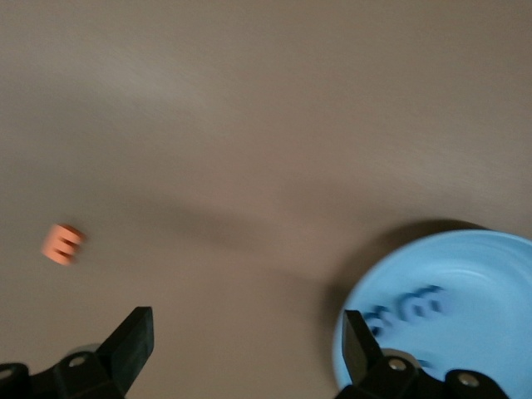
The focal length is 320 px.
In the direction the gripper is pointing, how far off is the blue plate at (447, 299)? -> 9.5 cm
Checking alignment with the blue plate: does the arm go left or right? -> right
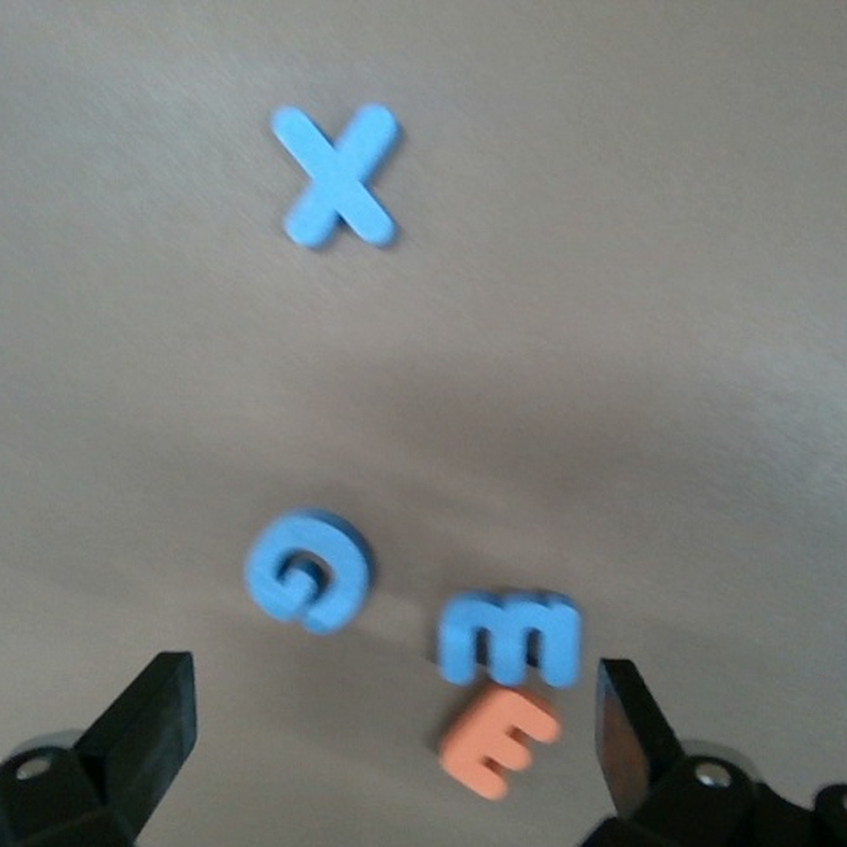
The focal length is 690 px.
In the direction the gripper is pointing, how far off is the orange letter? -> 2.3 cm
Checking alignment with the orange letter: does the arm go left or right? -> right
